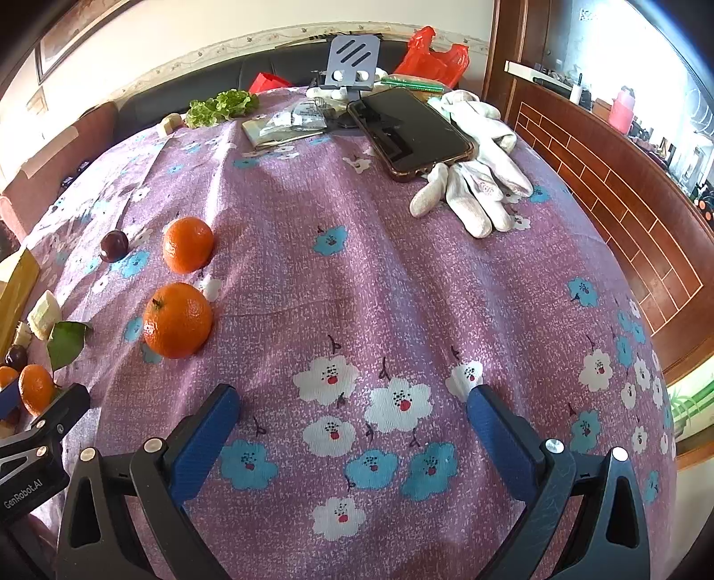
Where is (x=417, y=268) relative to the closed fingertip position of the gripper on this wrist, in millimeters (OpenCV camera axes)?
(35, -58, 19)

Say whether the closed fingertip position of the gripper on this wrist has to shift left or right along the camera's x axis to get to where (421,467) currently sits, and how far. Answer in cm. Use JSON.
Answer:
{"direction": "right", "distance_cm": 2.6}

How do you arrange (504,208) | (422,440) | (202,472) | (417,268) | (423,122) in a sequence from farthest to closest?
(423,122) → (504,208) → (417,268) → (422,440) → (202,472)

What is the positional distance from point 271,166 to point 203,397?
194mm

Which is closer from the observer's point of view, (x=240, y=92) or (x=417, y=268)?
(x=417, y=268)

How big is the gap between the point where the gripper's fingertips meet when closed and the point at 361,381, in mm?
18

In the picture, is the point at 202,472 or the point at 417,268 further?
the point at 417,268

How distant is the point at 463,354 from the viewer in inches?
4.61

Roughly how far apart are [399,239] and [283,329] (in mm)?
87

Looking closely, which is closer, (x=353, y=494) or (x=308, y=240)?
(x=353, y=494)

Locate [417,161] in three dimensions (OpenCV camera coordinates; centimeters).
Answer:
(5.2, -11.7, 19.2)

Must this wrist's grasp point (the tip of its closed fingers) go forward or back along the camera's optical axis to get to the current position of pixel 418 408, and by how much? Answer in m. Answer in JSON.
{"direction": "back", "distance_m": 0.024}

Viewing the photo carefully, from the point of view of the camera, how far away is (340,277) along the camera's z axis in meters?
0.14

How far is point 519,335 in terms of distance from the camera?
0.12 m

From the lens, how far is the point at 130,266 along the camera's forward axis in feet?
0.51

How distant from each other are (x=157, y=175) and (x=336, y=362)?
1.047 ft

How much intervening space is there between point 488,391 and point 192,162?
346 millimetres

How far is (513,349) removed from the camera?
4.58 inches

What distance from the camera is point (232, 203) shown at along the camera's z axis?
167 millimetres

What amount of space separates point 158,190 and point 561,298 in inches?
13.91

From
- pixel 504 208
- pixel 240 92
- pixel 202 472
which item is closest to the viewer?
pixel 202 472

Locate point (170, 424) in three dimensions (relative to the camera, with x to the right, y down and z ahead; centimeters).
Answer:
(-8.5, 5.4, 9.9)

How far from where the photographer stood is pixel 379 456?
95 mm

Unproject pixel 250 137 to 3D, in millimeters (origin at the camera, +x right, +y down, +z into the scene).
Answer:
(-116, -193, 250)

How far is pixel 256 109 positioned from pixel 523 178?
0.40 metres

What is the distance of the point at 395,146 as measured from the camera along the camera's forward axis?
0.21 meters

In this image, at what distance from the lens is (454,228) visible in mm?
159
